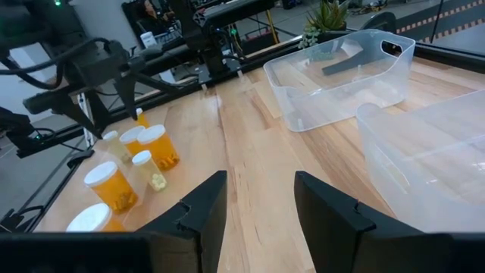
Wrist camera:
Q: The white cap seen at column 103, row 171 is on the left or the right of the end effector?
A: left
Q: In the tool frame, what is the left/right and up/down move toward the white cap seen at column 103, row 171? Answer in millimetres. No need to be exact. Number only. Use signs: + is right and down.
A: -199, 105
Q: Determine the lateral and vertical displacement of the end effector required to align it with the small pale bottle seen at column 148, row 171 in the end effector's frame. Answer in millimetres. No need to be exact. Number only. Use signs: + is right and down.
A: -142, 111
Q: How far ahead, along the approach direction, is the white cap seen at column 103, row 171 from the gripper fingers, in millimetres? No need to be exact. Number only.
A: 200
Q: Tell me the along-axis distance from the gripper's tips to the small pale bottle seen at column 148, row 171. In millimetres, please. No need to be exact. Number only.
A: 214
